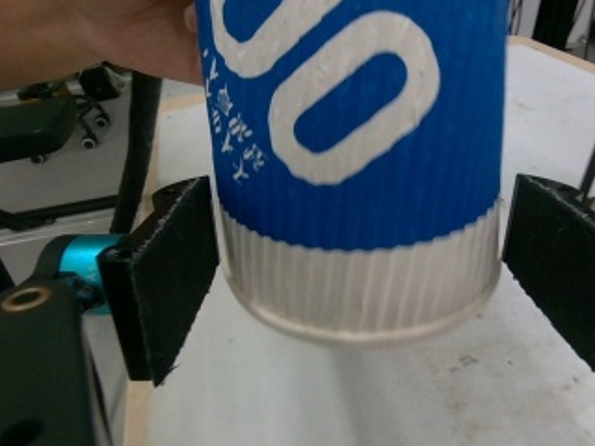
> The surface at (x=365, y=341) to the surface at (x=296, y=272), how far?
~2.3 centimetres.
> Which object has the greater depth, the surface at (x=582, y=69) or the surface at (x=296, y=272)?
The surface at (x=582, y=69).
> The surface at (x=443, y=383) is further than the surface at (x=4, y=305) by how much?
~12.8 centimetres.
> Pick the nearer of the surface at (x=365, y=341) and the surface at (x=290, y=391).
The surface at (x=365, y=341).
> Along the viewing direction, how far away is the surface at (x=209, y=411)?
~20.3 centimetres.
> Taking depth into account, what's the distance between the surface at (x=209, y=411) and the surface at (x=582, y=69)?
~55.1 centimetres.
